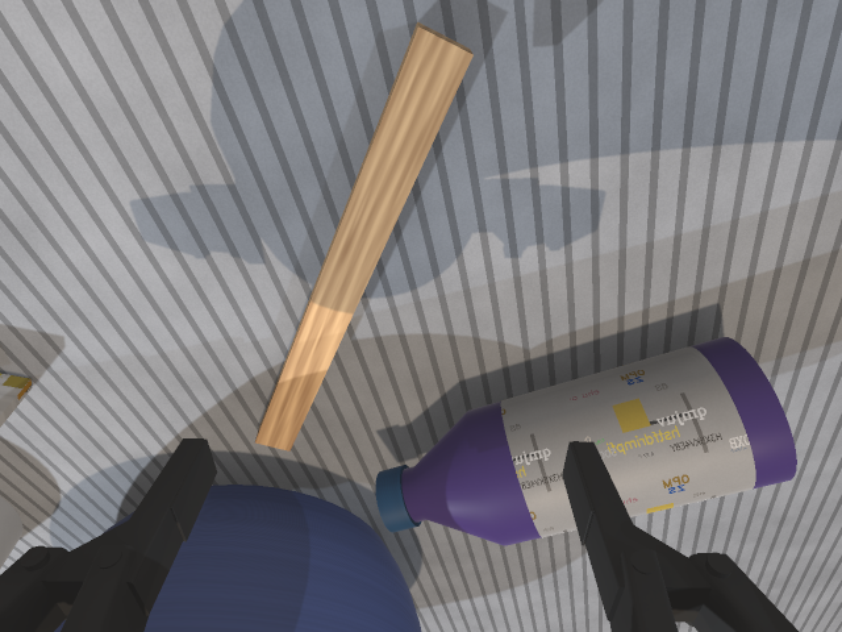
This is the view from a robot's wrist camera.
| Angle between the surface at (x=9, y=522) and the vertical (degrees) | 0 |
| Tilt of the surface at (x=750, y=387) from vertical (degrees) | 23 |
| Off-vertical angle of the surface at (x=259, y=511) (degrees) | 24 |
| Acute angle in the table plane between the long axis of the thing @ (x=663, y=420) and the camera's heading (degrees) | 71 |
